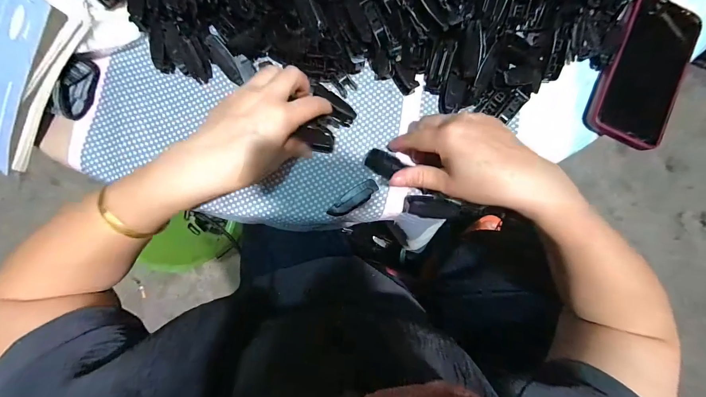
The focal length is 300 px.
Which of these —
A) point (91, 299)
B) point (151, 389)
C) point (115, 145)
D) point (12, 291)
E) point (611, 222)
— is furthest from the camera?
point (611, 222)

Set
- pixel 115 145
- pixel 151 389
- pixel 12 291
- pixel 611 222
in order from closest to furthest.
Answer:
pixel 151 389, pixel 12 291, pixel 115 145, pixel 611 222

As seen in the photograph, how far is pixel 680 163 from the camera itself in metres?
1.210

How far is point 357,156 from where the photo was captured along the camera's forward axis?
0.313 meters

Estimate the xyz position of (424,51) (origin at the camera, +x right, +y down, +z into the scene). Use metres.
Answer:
(0.071, -0.145, 0.297)

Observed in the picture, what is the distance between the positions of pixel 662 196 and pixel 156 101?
167.5 centimetres

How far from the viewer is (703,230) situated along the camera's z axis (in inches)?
46.26

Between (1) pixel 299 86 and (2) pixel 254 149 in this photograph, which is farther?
(1) pixel 299 86

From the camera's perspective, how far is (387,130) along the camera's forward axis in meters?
0.314

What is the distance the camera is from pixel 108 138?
1.013ft

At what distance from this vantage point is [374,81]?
31.7 centimetres

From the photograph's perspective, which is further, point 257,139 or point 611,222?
point 611,222

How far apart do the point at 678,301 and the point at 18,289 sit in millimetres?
1966

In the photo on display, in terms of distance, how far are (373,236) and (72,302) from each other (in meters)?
0.680

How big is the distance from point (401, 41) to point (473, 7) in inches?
2.82

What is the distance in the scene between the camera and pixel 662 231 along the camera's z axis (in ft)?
3.746

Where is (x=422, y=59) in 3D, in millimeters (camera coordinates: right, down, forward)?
(70, -139, 302)

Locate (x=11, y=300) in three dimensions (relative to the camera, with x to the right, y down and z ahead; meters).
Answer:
(-0.275, 0.082, 0.243)

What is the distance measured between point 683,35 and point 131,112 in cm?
60.5

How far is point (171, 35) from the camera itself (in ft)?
0.968

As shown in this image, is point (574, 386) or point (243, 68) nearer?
point (574, 386)

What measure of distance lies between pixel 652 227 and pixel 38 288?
165.7 cm

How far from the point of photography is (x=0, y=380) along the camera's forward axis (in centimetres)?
19.4
